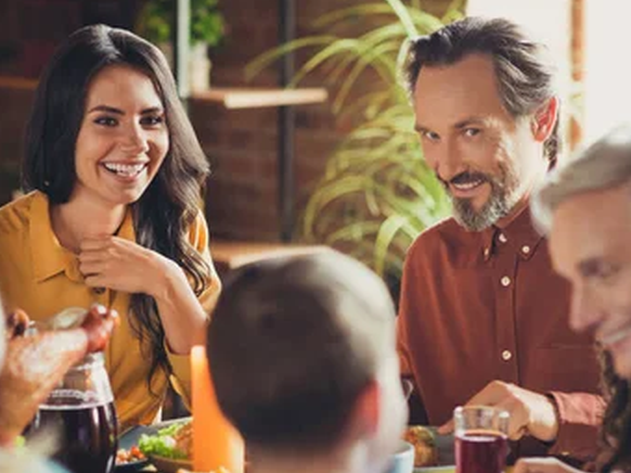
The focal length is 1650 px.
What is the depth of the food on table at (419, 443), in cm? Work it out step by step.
Edge pixels: (420, 425), (420, 466)
Physical span ≈ 5.8 cm
Span in the image = 466 − 425 = 41 px
Distance from the camera = focal length × physical span / span in the image = 1650 × 5.8 / 41 = 233.4 cm
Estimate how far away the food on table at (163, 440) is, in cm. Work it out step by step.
Edge pixels: (138, 440), (191, 440)
Physical span ≈ 7.4 cm
Span in the image = 191 − 138 = 53 px
Distance from the camera = focal length × physical span / span in the image = 1650 × 7.4 / 53 = 230.4 cm
